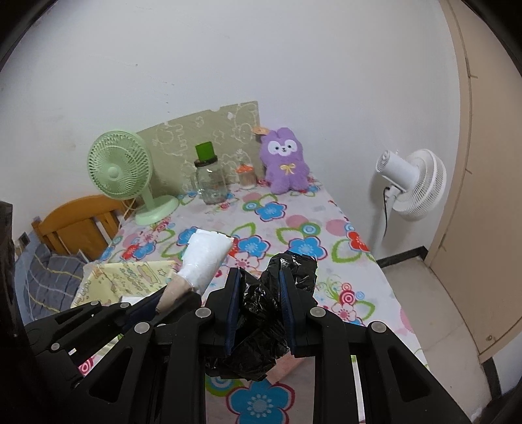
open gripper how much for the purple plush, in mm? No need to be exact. The width across the purple plush works out to 120 millimeters.
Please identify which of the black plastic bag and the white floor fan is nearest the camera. The nearer to the camera, of the black plastic bag and the white floor fan, is the black plastic bag.
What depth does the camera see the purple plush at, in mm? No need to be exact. The camera is separated from the purple plush by 576 millimeters.
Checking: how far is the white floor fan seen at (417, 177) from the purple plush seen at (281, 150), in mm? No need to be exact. The vector from the white floor fan seen at (417, 177) to the purple plush seen at (281, 150) has a length of 492 millimeters.
